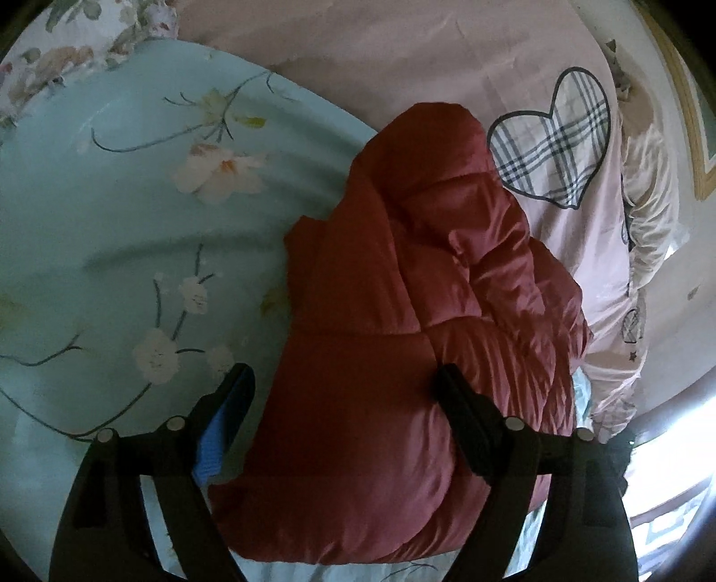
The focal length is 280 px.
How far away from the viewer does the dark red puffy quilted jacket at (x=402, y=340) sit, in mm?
About 113 millimeters.
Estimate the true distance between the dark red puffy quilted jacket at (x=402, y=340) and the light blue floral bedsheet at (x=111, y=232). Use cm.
About 17.3 centimeters.
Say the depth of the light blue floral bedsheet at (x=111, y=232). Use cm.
About 11.8 centimeters.
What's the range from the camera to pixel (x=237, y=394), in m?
About 0.092 meters.
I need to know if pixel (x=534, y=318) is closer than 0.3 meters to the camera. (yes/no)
Yes.
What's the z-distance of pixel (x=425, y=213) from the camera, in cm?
About 14.6 centimeters.
